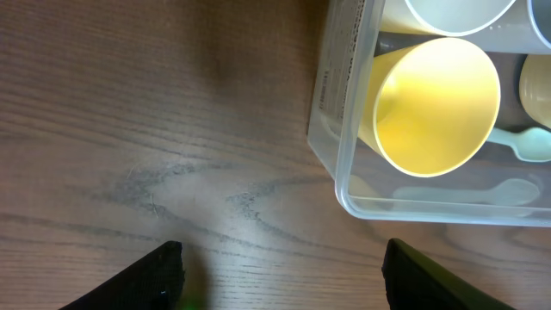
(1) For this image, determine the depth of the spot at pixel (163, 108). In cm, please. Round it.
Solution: The spot at pixel (163, 108) sits about 21 cm away.
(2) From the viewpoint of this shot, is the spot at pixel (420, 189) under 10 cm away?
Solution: no
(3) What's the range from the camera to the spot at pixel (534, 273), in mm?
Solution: 350 mm from the camera.
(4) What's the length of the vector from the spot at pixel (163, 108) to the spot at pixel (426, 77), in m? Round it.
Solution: approx 0.19 m
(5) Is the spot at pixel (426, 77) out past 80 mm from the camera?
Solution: yes
